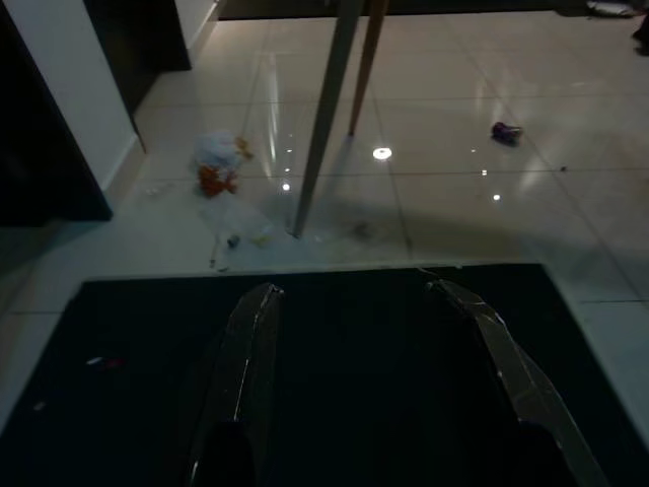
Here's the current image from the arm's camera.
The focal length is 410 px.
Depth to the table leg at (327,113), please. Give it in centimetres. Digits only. 90.9
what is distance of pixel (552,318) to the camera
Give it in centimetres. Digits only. 95.3
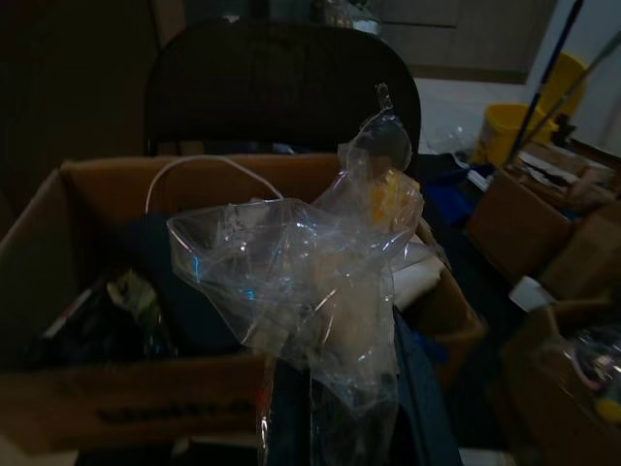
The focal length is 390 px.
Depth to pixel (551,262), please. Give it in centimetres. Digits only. 96.2
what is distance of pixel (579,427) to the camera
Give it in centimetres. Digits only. 55.8
